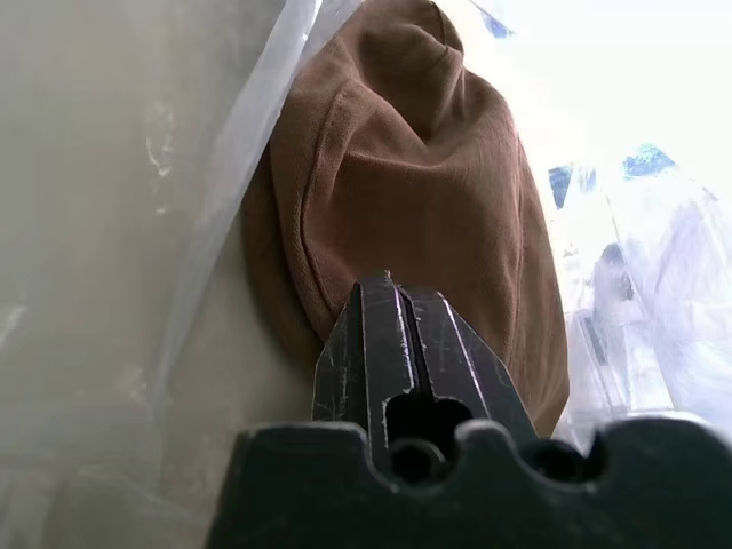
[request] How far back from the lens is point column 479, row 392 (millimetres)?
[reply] roughly 64 millimetres
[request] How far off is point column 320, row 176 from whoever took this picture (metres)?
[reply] roughly 0.104 metres
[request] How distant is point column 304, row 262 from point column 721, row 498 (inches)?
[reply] roughly 3.1 inches
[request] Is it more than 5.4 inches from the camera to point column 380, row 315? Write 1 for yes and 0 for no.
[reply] 0
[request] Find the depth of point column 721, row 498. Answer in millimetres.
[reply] roughly 47 millimetres
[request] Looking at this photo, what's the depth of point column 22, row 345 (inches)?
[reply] roughly 3.5 inches
